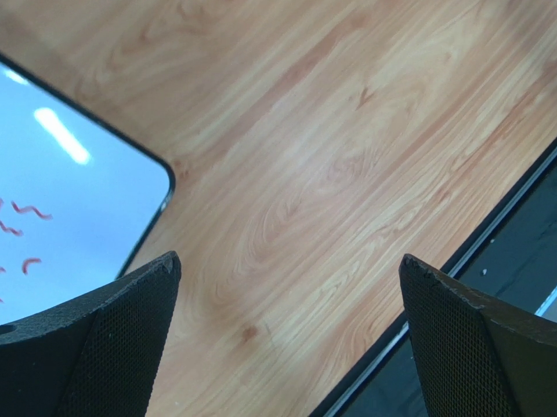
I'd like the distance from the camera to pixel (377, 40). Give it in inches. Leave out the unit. 15.0
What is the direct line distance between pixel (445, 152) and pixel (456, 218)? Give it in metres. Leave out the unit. 0.077
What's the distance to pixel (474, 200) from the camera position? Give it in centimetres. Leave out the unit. 42.8
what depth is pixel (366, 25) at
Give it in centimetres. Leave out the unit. 37.6
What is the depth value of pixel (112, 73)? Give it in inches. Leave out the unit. 12.8
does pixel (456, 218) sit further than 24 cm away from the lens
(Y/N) Y
